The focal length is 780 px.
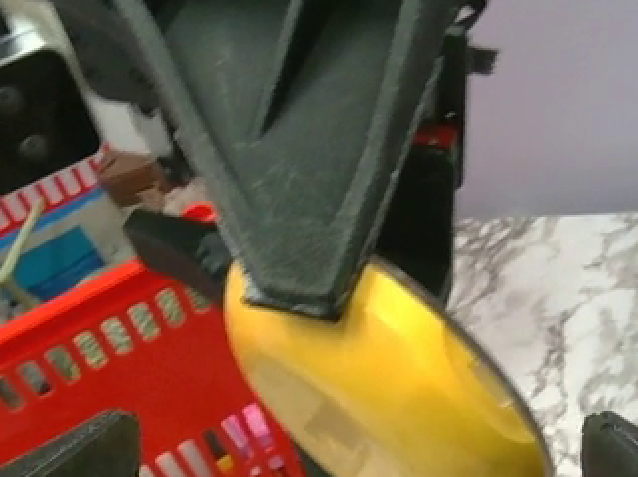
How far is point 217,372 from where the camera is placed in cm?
45.9

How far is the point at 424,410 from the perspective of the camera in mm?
115

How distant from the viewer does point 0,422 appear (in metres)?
0.412

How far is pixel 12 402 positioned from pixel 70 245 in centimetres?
25.5

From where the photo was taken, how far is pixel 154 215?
0.249 meters

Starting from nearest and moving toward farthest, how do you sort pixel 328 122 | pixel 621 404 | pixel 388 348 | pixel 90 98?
1. pixel 388 348
2. pixel 328 122
3. pixel 90 98
4. pixel 621 404

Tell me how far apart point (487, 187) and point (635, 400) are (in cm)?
35.4

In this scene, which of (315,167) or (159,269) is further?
(159,269)

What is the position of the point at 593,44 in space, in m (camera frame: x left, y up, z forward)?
(-0.246, 0.173, 0.700)

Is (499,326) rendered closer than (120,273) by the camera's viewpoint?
No

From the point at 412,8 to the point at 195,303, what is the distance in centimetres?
31.9

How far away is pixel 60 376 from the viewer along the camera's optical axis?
1.365 ft

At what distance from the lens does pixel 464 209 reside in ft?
2.816

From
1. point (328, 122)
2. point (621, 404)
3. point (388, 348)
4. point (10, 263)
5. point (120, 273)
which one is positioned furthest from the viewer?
point (10, 263)

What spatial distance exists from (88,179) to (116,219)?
0.165 feet

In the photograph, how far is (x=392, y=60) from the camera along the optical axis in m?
0.134

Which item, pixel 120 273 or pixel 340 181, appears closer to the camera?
pixel 340 181

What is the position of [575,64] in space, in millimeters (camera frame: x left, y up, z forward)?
(-235, 159, 717)

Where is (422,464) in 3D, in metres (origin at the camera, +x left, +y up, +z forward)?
(-0.016, -0.036, 0.119)

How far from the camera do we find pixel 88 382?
0.424m

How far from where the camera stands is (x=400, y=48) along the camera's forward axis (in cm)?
13.4

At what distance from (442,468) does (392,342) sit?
0.022 metres

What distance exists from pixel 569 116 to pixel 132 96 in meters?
0.609
